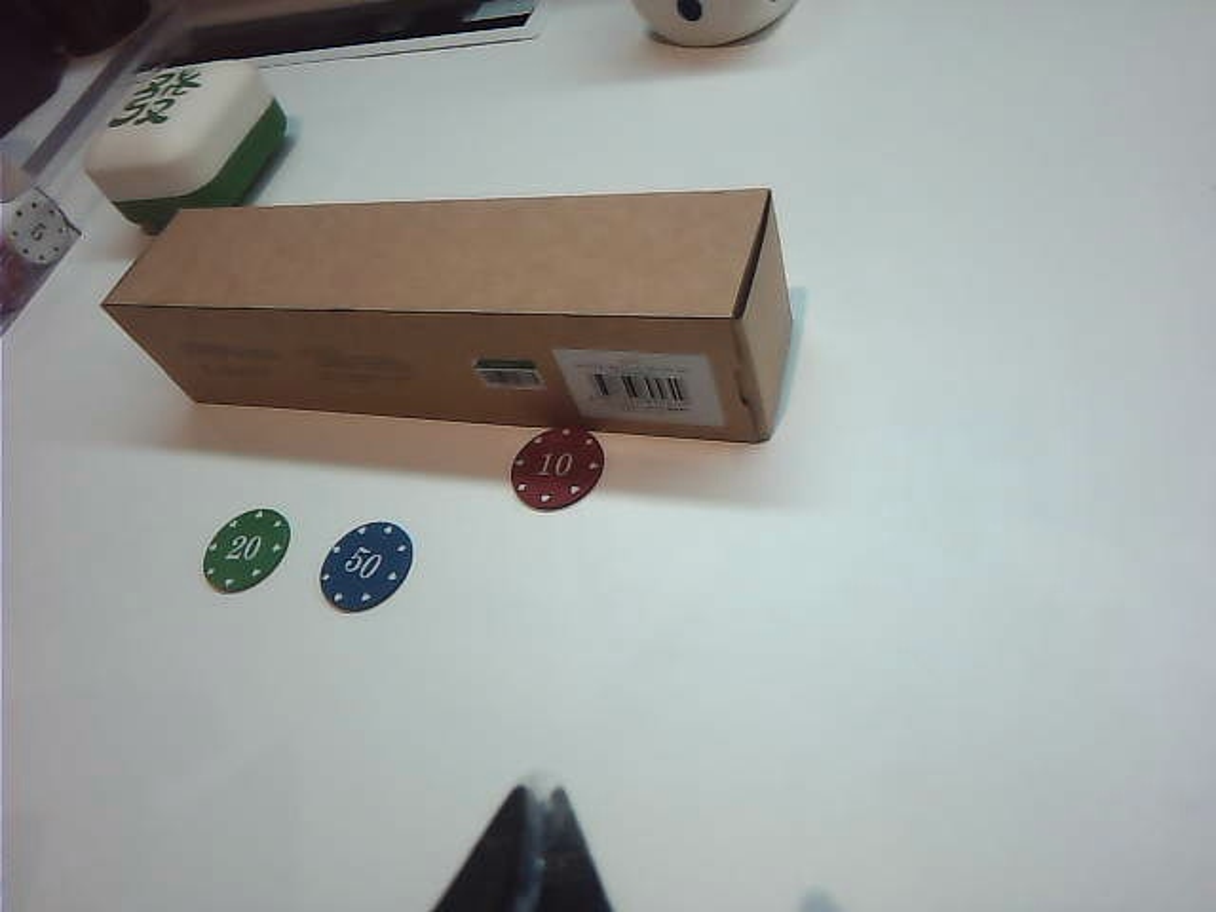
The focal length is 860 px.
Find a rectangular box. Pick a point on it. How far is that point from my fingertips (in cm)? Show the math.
Where the fingertips would meet: at (538, 789), depth: about 9.6 cm
Rectangular box: at (439, 285), depth: about 32.8 cm
Forward = object depth - fingertip depth = 32.8 - 9.6 = 23.2 cm
Right of the fingertips: about -5.9 cm
Down from the fingertips: about -10.1 cm
Total distance = sqrt(forward^2 + right^2 + down^2) = sqrt(23.2^2 + (-5.9)^2 + (-10.1)^2) = 26.0 cm
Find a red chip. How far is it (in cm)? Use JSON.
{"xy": [555, 470], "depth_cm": 34.7}
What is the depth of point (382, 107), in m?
0.557
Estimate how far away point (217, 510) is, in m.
0.386
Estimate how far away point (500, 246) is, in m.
0.333
